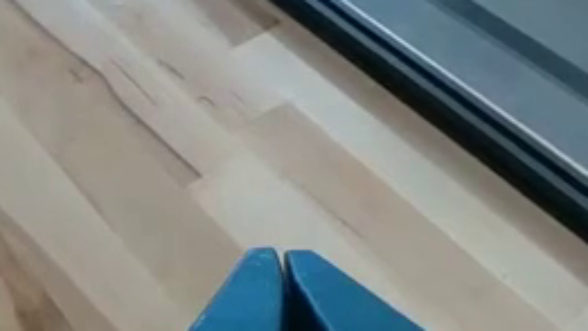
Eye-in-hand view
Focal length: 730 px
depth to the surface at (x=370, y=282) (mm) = 362
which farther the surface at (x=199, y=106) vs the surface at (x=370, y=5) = surface at (x=370, y=5)
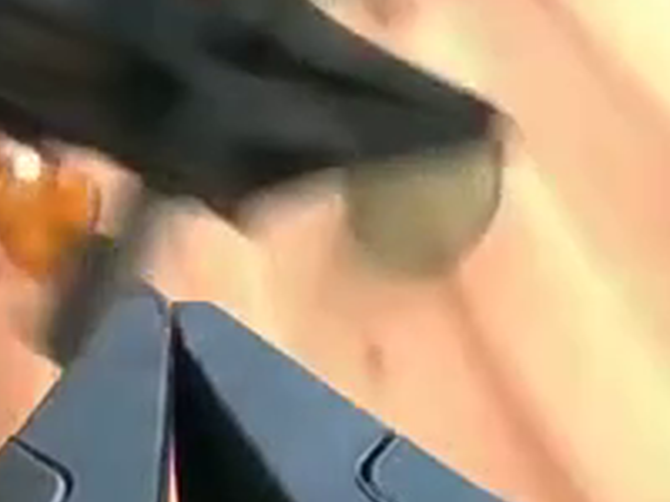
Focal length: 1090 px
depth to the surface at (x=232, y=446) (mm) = 82
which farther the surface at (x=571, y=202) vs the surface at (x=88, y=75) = surface at (x=571, y=202)
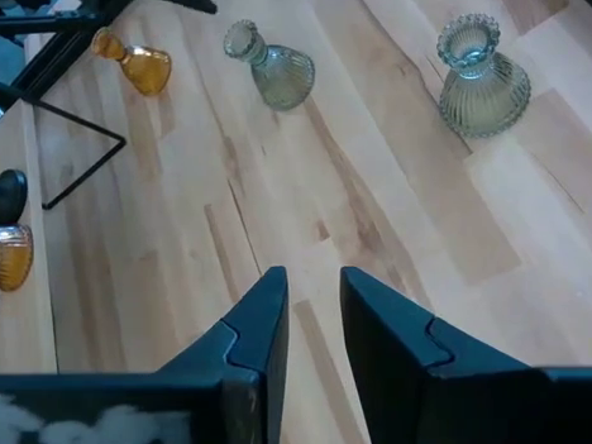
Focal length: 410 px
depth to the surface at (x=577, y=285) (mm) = 296
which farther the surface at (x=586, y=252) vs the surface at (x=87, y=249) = surface at (x=87, y=249)
